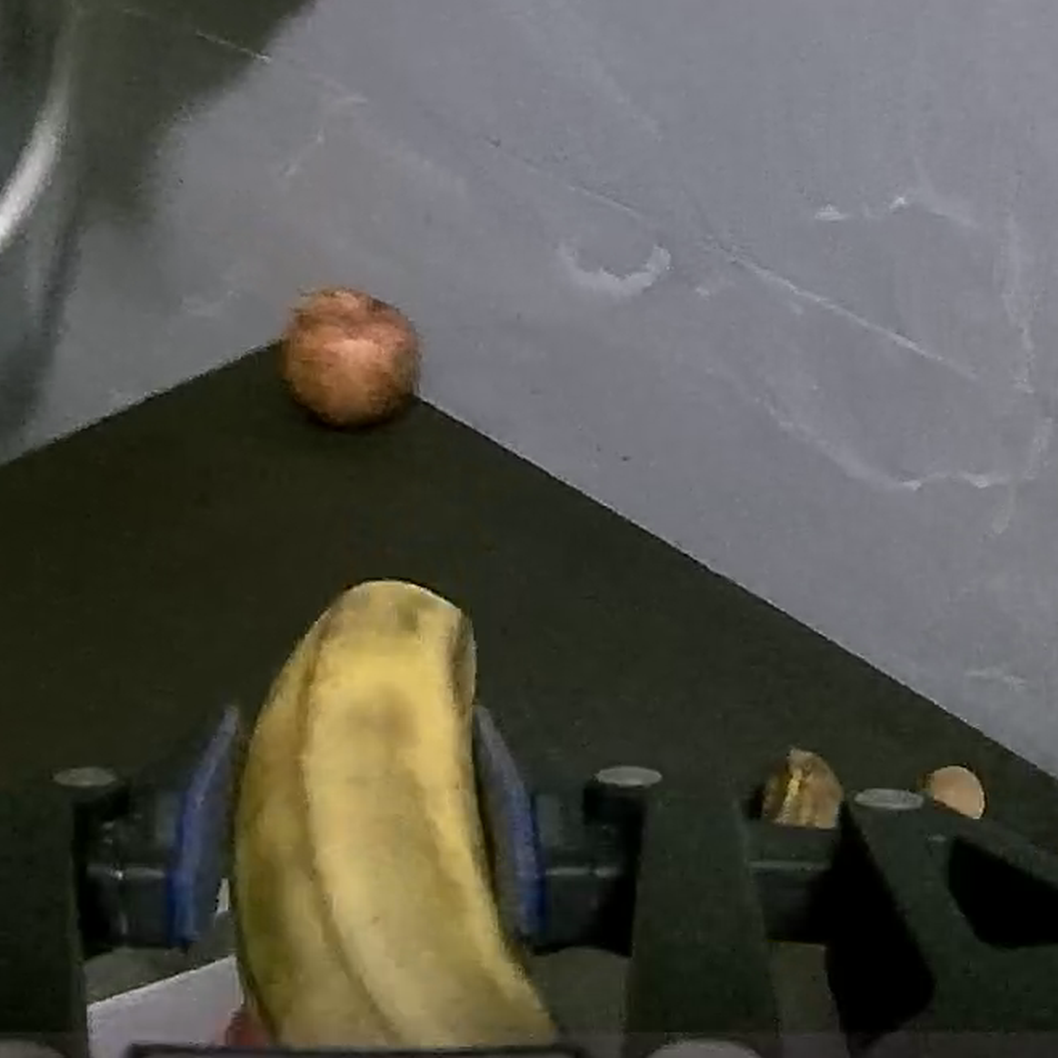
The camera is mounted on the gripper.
- Considering the gripper fingers open to 1 in, is the reddish-brown round fruit seen at 349,357 too wide to fit between them?
1: Yes
2: No
- 1
- select one, left or right: which side of the dark matte worktop seen at 56,594 is the reddish-brown round fruit seen at 349,357 on in the picture?
1: left
2: right
- 2
- Which way, left or right, should the dark matte worktop seen at 56,594 be dragged across the image to reach the banana seen at 370,819?
1: left
2: right
- 2
- For moving the banana seen at 370,819 to the reddish-brown round fruit seen at 349,357, state the direction in the image: up or down.
1: up
2: down
- 1
- Which direction in the image, down or up, should the reddish-brown round fruit seen at 349,357 be moved toward the dark matte worktop seen at 56,594?
1: down
2: up
- 1
